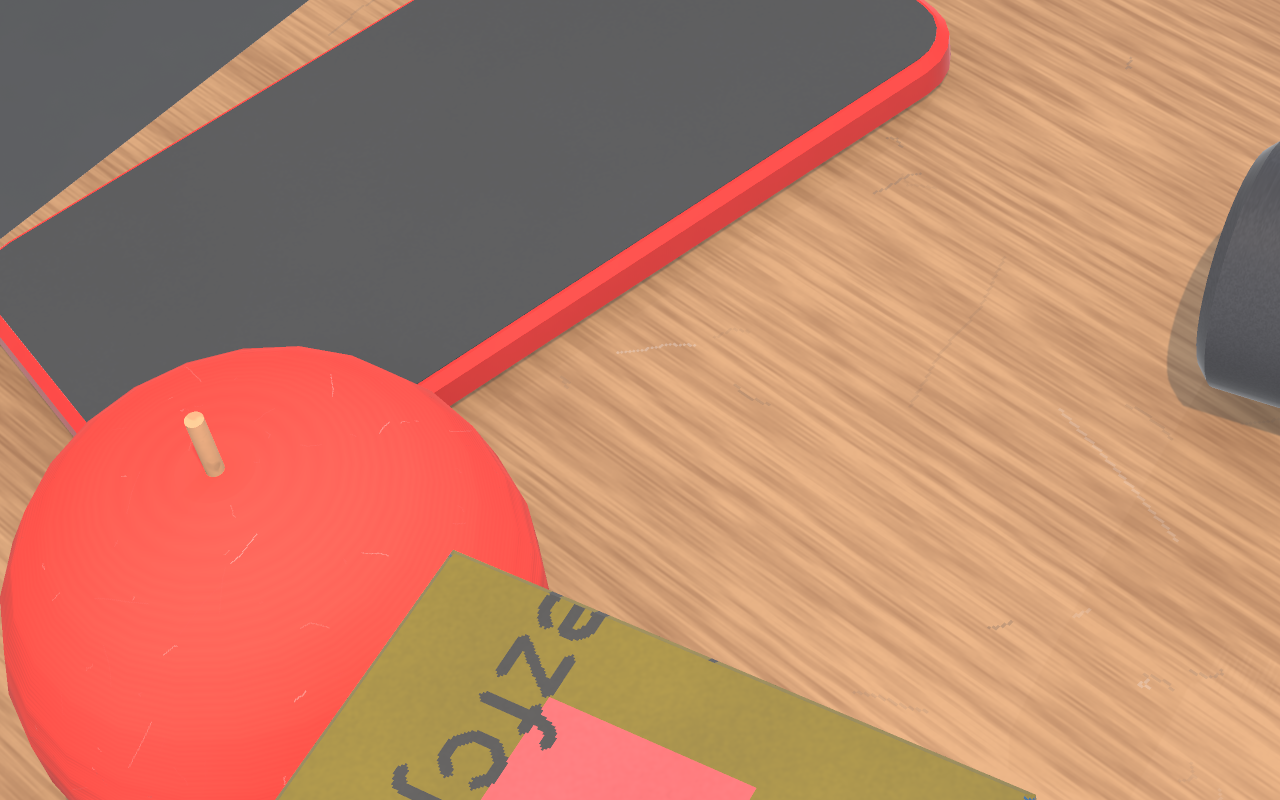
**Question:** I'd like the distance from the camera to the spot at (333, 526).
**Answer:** The range from the camera to the spot at (333, 526) is 341 mm.

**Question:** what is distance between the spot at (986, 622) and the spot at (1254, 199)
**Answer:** The real-world distance between the spot at (986, 622) and the spot at (1254, 199) is approximately 71 mm.

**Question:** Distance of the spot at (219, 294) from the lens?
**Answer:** The spot at (219, 294) lies at roughly 443 mm from the camera.

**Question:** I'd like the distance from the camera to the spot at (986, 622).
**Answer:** Seen from the camera, the spot at (986, 622) lies at a depth of 395 mm.

